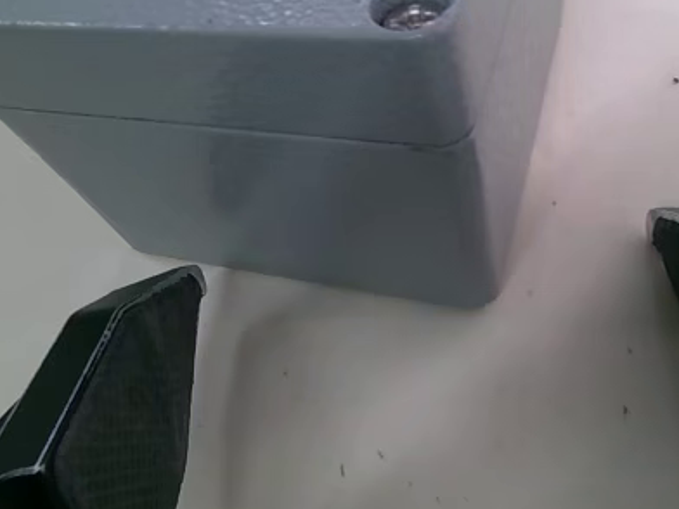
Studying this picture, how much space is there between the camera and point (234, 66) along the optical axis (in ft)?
0.24

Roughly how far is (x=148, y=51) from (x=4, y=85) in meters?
0.03

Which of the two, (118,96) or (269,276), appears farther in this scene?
(269,276)

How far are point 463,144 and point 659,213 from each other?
4.8 centimetres

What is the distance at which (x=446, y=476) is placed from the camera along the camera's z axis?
0.317 feet

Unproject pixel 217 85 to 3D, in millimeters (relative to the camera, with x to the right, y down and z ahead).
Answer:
(-14, -19, 78)

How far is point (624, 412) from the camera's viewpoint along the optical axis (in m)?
0.09

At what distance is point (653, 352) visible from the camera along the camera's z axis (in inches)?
3.84

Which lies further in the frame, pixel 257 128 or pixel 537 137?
pixel 537 137

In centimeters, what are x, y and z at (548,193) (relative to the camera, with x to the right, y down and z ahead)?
(3.6, -1.1, 11.4)

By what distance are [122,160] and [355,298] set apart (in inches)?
1.70

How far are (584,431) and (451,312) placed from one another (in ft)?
0.09

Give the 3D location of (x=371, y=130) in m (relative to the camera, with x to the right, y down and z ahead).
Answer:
(0.004, -0.014, 0.075)

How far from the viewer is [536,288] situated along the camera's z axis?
4.21 inches

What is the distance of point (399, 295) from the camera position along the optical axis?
0.362 feet

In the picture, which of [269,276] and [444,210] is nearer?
[444,210]

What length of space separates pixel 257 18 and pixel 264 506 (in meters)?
0.07

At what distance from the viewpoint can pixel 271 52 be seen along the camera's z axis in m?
0.07

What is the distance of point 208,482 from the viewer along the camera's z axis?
0.10 m

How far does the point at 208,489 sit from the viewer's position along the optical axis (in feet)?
0.34
